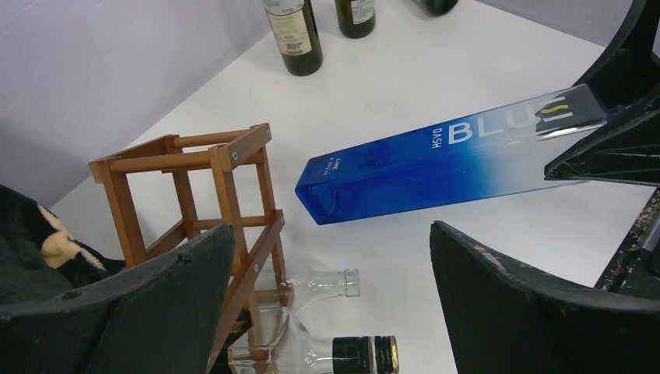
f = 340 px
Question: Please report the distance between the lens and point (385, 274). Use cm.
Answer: 44.0 cm

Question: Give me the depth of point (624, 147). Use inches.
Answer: 8.9 in

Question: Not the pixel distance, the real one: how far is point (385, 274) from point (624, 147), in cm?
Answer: 28.8 cm

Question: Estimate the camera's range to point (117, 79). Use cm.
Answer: 56.2 cm

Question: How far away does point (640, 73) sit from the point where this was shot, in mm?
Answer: 260 mm

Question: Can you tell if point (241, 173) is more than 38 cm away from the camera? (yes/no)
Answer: yes

